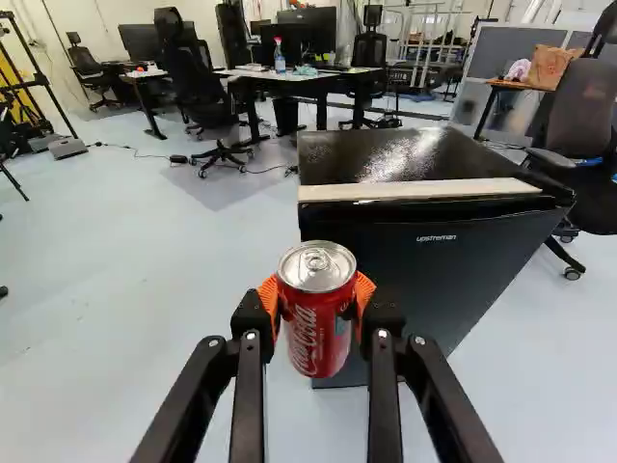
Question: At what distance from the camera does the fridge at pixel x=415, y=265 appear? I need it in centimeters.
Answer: Its depth is about 44.2 centimetres.

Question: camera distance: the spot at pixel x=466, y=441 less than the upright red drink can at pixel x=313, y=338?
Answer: yes

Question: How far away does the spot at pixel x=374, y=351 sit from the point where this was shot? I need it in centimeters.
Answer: Roughly 11.7 centimetres.

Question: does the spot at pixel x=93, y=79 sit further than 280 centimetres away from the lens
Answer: yes

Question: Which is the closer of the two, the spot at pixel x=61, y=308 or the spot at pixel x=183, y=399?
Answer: Should be the spot at pixel x=183, y=399.

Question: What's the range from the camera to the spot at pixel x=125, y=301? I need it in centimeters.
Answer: About 116.2 centimetres.

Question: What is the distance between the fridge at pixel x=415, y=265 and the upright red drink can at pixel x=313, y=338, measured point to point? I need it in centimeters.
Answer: It's about 33.8 centimetres.

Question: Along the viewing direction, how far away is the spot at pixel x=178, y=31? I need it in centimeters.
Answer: 153.1 centimetres or so.

